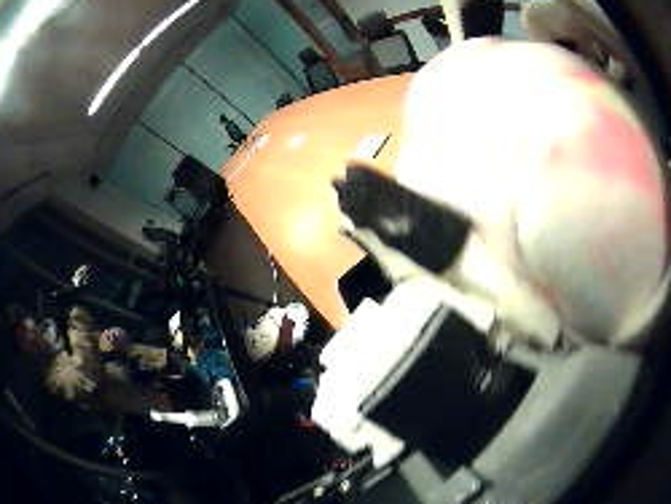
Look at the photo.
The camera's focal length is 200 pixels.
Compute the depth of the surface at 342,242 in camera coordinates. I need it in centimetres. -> 77 cm.
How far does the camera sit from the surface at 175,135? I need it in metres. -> Roughly 3.59 m from the viewpoint.
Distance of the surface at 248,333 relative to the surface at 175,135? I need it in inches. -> About 210 in.
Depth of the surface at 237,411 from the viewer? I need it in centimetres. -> About 55 cm.
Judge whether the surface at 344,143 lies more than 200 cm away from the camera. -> no
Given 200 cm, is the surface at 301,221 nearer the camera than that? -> yes
